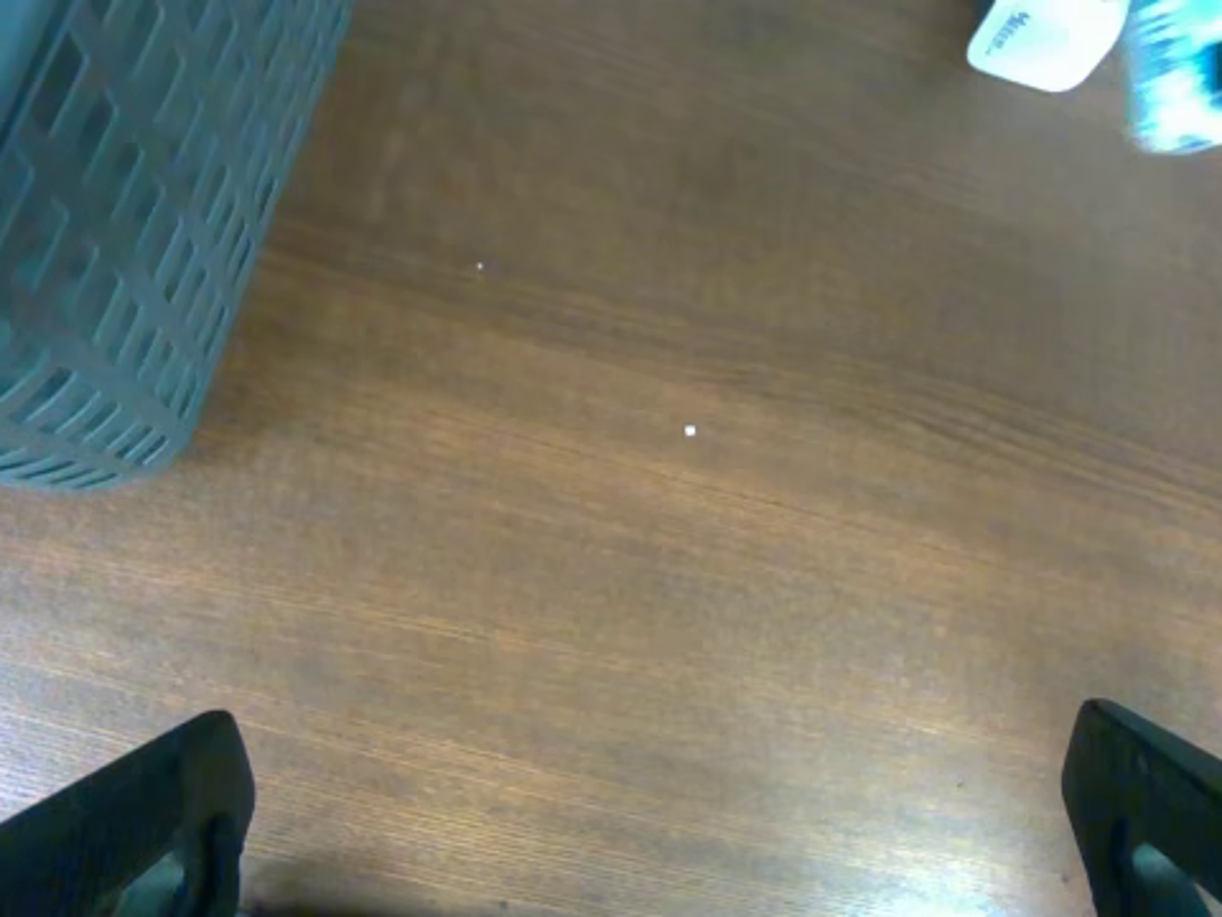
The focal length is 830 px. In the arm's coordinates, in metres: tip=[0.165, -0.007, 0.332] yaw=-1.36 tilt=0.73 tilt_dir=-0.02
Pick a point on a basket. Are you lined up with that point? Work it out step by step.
Basket: at (64, 187)
Where the gripper would land if it went straight down: (522, 689)
Gap right in the image ≈ -0.152 m
Gap up in the image ≈ 0.146 m
Image right, in the arm's axes = (cos(yaw), sin(yaw)) = (cos(-1.36), sin(-1.36)) = (0.209, -0.978)
Image up, in the arm's axes = (-sin(yaw), cos(yaw)) = (0.978, 0.209)
Move = gap right × image right + gap up × image up = -0.152 × (0.209, -0.978) + 0.146 × (0.978, 0.209) = (0.111, 0.179) m
New position = tip + move = (0.165, -0.007) + (0.111, 0.179) = (0.276, 0.172) m
Length of the move = √(0.111² + 0.179²) = 0.211 m
Lined up (within 0.02 m)? 0.211 ≥ 0.02, so no
